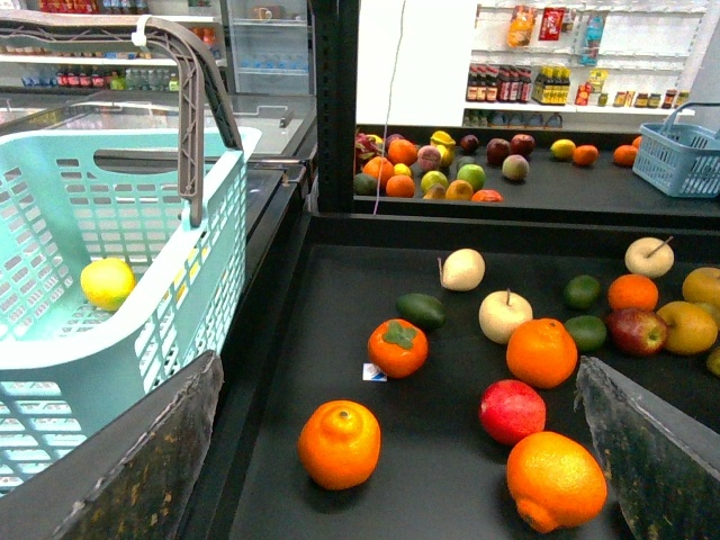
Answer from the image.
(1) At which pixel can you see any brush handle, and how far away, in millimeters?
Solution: Not in view.
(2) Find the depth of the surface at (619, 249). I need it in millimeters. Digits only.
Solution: 961
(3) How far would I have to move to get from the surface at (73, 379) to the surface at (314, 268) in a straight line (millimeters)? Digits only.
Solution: 706
